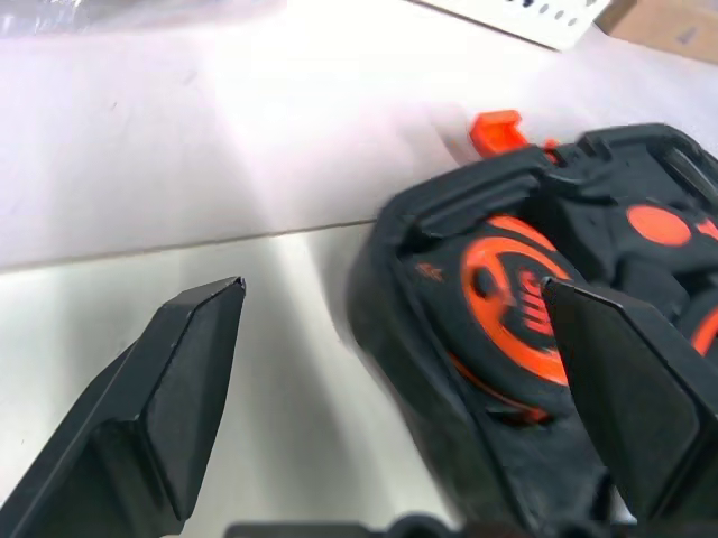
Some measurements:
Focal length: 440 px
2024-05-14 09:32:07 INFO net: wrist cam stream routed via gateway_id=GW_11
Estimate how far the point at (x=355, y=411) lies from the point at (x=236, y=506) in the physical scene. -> 37 mm.
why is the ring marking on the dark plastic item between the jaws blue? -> It isn't blue, the ring marking is orange.
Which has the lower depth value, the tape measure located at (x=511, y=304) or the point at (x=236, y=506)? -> The point at (x=236, y=506).
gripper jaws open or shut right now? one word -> Open
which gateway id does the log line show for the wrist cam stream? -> The log line shows gateway id GW_11.
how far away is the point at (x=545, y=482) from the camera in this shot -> 107 mm.
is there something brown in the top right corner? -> Yes, partly in view
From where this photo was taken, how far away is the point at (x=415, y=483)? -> 114 mm.
